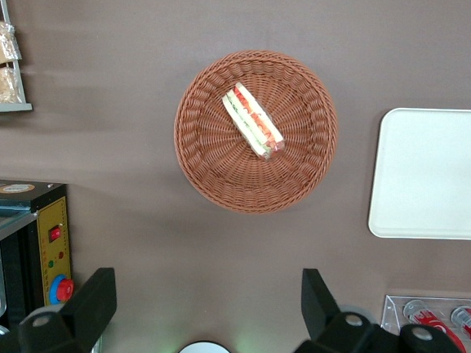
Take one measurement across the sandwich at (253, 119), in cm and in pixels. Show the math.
Actual span ≈ 5.0 cm
Edge pixels: (239, 129), (264, 112)
Span in pixels = √((264 − 239)² + (129 − 112)²) = 30 px
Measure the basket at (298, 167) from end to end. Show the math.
Actual span ≈ 29.3 cm
Edge pixels: (255, 50), (255, 212)
Span in pixels = 212 − 50 = 162 px
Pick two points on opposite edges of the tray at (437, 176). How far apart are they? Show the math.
Actual span ≈ 27.2 cm
Edge pixels: (430, 239), (433, 109)
Span in pixels = √((433 − 430)² + (239 − 109)²) = 130 px
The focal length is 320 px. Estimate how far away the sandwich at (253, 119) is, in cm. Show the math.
Distance from the camera = focal length × actual span / span in pixels = 320 × 5.0 / 30 = 53.3 cm
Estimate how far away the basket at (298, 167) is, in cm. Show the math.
Distance from the camera = focal length × actual span / span in pixels = 320 × 29.3 / 162 = 57.9 cm
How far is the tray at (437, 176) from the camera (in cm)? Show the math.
Distance from the camera = focal length × actual span / span in pixels = 320 × 27.2 / 130 = 67.0 cm
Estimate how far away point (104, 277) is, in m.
0.14
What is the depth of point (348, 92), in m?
0.61
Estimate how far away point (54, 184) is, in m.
0.63
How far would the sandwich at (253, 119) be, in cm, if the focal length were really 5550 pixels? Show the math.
Distance from the camera = focal length × actual span / span in pixels = 5550 × 5.0 / 30 = 925.0 cm
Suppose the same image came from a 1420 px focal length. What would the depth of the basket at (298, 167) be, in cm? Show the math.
Distance from the camera = focal length × actual span / span in pixels = 1420 × 29.3 / 162 = 256.8 cm
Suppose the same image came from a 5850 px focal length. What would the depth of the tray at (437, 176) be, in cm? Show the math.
Distance from the camera = focal length × actual span / span in pixels = 5850 × 27.2 / 130 = 1224.0 cm
